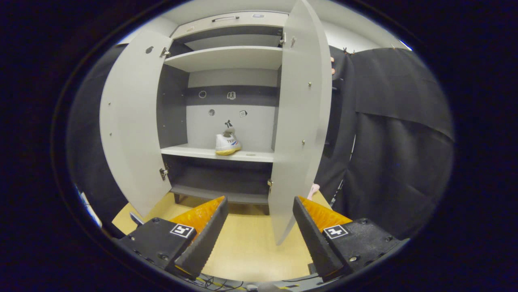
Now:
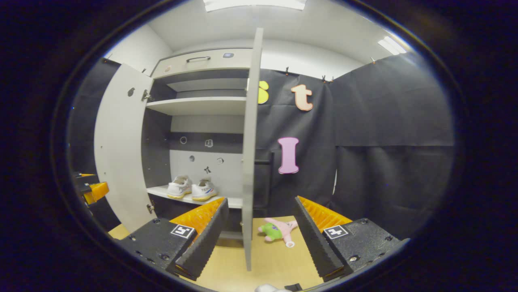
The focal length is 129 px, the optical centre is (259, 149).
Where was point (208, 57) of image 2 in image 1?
[237, 17]
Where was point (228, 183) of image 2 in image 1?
[253, 136]
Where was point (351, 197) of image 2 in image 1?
[366, 167]
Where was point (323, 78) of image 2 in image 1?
[344, 49]
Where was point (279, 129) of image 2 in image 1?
hidden
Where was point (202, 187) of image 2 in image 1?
[227, 138]
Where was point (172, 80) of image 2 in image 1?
[193, 38]
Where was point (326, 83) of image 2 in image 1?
[347, 54]
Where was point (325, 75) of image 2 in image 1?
[346, 47]
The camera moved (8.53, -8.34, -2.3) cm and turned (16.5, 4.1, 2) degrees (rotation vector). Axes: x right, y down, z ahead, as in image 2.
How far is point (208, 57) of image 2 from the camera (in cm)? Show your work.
In image 1: (237, 17)
Lens distortion: too large to triangulate
Estimated depth ≈ 40.0 cm
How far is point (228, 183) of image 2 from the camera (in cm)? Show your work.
In image 1: (253, 136)
Lens distortion: too large to triangulate
Estimated depth ≈ 69.8 cm
